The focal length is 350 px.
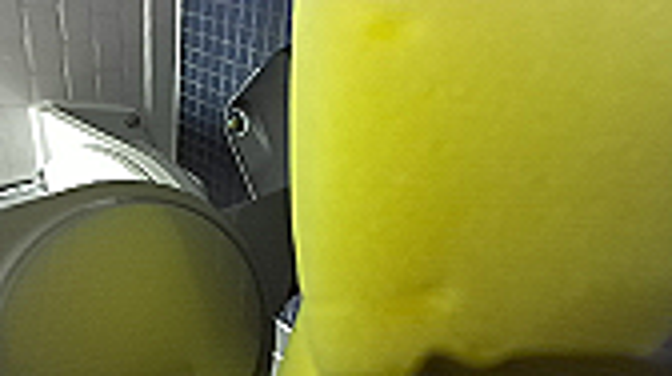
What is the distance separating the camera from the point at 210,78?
1.093 metres

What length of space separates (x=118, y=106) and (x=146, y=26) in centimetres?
24.8

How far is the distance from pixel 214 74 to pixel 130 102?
0.268 metres

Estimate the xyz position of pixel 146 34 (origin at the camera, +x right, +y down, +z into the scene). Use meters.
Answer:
(-0.529, -0.461, 1.018)

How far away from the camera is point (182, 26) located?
1088mm

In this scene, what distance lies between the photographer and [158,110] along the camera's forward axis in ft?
3.756

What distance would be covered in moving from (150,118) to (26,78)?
0.334 meters

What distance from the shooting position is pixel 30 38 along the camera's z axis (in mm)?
818

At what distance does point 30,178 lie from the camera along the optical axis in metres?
0.933

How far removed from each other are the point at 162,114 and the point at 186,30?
0.280 meters

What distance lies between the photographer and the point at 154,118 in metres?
1.145

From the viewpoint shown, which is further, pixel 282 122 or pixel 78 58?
pixel 78 58

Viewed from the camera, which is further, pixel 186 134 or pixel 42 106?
pixel 186 134

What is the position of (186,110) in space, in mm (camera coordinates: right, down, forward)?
(-483, -279, 1199)

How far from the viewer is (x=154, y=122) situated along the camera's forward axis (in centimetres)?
115.1

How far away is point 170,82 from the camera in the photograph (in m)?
1.138

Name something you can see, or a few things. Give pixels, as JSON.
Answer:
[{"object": "round grey tub", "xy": [122, 290]}, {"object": "sponge", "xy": [482, 182]}]

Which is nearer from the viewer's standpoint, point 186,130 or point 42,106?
point 42,106
